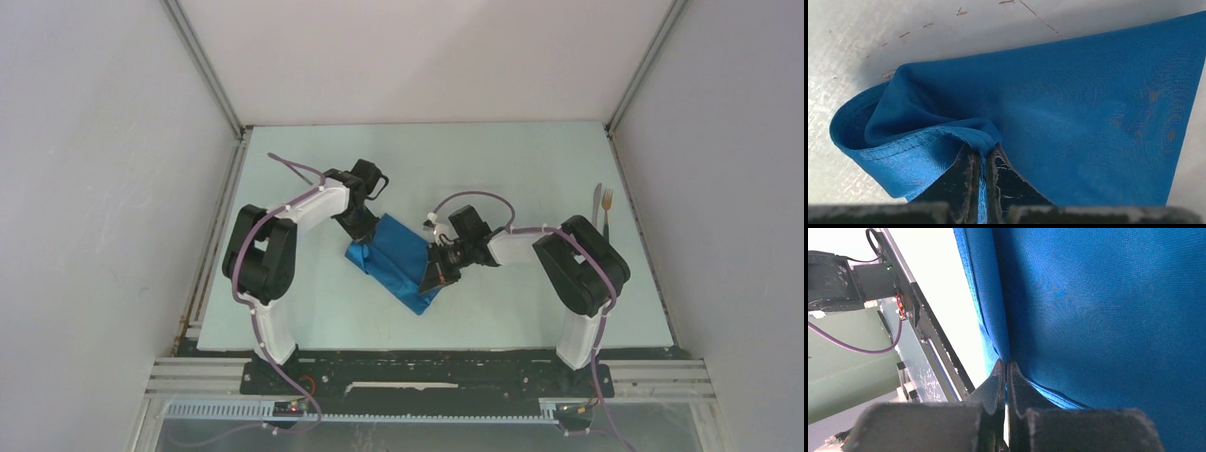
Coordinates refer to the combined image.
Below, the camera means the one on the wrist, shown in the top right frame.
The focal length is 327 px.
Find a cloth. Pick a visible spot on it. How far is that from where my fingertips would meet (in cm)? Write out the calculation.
Where the fingertips would meet: pixel (985, 148), depth ≈ 14.9 cm
Cloth: pixel (1061, 108), depth ≈ 16.1 cm
Ahead = object depth - fingertip depth = 16.1 - 14.9 = 1.2 cm
Right of the fingertips ≈ 3.7 cm
Down from the fingertips ≈ -1.8 cm
Straight-line distance = √(ahead² + right² + down²) = √(1.2² + 3.7² + (-1.8)²) = 4.3 cm
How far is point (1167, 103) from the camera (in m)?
0.17
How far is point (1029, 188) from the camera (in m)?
0.09
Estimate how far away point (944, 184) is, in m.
0.09
